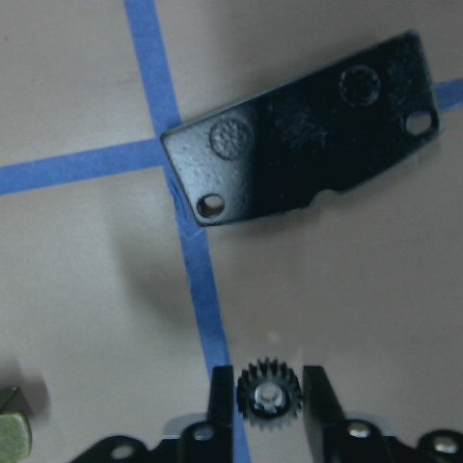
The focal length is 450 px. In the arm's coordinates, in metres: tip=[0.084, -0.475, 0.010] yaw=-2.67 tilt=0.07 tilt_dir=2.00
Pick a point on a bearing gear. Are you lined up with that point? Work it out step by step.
Bearing gear: at (267, 386)
Where the gripper would land: (267, 393)
Offset right in the picture ≈ -0.001 m
Offset up in the picture ≈ 0.009 m
Picture right, in the arm's axes = (cos(yaw), sin(yaw)) = (cos(-2.67), sin(-2.67)) = (-0.891, -0.454)
Picture up, in the arm's axes = (-sin(yaw), cos(yaw)) = (0.454, -0.891)
Move = offset right * picture right + offset up * picture up = -0.001 * (-0.891, -0.454) + 0.009 * (0.454, -0.891) = (0.005, -0.008) m
Target = tip + move = (0.084, -0.475) + (0.005, -0.008) = (0.089, -0.483) m
Distance to move = sqrt(0.005^2 + (-0.008)^2) = 0.009 m
Lined up (within 0.02 m)? 0.009 < 0.02, so yes
